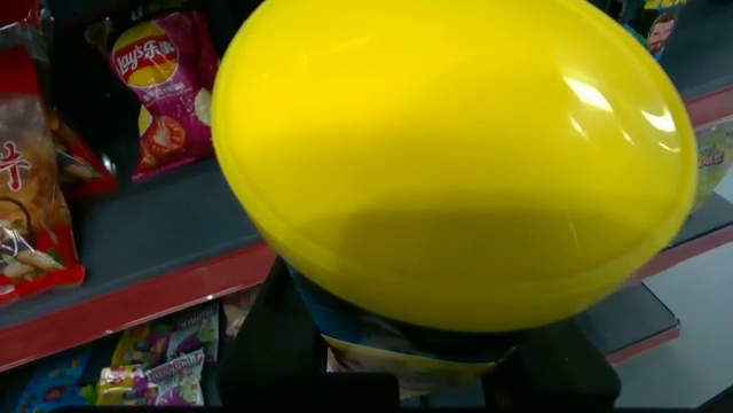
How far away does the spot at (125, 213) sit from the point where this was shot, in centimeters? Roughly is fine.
It's roughly 42 cm from the lens.

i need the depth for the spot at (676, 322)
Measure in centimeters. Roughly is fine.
Roughly 105 cm.

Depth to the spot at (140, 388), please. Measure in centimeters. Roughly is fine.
68 cm from the camera.

